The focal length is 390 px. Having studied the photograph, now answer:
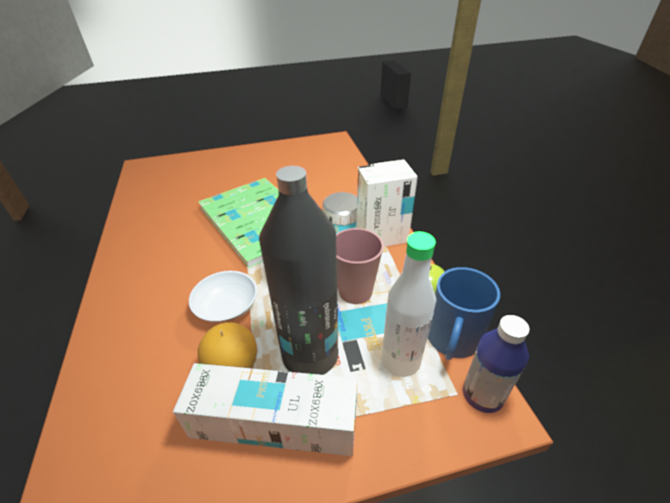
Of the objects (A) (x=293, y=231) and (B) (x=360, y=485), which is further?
(B) (x=360, y=485)

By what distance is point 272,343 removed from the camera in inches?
23.94

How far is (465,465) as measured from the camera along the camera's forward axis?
1.549 feet

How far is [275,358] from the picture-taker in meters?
0.59

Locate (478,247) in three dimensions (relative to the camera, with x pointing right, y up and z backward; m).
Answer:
(0.758, 0.023, -2.064)

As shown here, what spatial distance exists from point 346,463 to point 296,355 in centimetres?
14.6

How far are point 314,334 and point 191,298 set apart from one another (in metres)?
0.26

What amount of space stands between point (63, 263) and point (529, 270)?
7.840 feet

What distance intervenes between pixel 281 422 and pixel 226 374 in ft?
0.32

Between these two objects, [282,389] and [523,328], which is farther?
[282,389]

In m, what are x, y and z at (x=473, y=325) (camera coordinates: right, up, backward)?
(0.189, -0.101, -0.531)

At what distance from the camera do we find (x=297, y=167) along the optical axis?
1.303 feet

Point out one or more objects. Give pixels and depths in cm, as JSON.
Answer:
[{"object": "mug", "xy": [471, 322], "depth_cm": 52.6}, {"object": "can", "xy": [341, 208], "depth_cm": 82.1}, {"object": "box", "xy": [386, 200], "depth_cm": 70.5}, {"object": "bowl", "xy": [223, 297], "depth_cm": 67.9}]

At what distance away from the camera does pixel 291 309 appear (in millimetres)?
461

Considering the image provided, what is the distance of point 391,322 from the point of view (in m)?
0.50

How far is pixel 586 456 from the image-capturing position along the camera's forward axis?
1.27 m

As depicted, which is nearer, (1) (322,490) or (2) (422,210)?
(1) (322,490)

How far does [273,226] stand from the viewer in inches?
16.07
